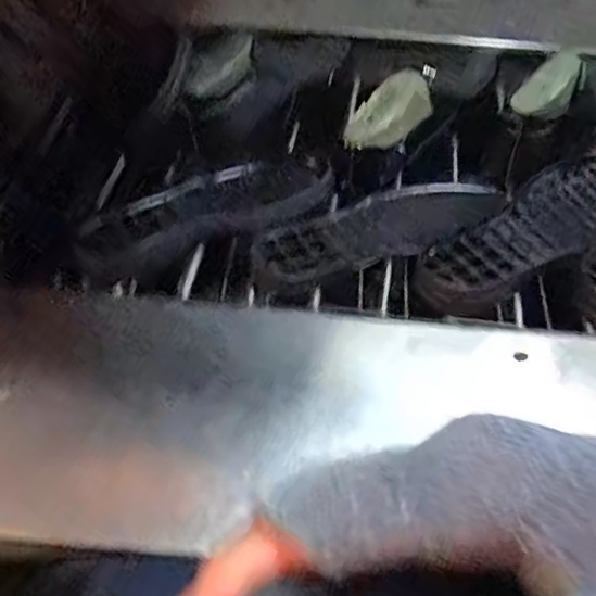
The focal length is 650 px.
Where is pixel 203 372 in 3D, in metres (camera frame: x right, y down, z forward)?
(-0.076, 0.060, 0.531)

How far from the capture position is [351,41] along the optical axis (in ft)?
2.82

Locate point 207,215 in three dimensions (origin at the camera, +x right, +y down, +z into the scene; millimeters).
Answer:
(-96, -88, 700)

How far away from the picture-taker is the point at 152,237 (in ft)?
2.24

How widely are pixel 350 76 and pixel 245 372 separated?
1.617 ft

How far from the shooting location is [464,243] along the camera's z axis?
646 mm

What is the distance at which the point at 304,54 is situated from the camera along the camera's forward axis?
829 millimetres

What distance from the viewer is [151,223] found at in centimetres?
68.2

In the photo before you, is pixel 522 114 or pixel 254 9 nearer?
pixel 522 114

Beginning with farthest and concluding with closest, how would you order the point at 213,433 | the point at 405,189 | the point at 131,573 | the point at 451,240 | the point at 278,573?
the point at 405,189
the point at 451,240
the point at 213,433
the point at 131,573
the point at 278,573

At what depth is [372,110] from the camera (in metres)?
0.71

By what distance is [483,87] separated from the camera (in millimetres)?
821

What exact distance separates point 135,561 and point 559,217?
51.4cm

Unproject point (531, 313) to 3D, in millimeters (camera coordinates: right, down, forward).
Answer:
(222, 14, 613)

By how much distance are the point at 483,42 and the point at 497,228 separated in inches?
12.24

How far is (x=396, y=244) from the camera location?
65.7 cm

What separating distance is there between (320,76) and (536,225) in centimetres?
35.7

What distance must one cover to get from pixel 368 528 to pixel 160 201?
0.58 metres

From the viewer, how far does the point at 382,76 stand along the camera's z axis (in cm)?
86.5

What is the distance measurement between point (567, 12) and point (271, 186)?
22.03 inches

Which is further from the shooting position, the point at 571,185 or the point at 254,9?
the point at 254,9

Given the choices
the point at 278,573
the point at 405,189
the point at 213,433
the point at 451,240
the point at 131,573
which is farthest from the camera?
the point at 405,189
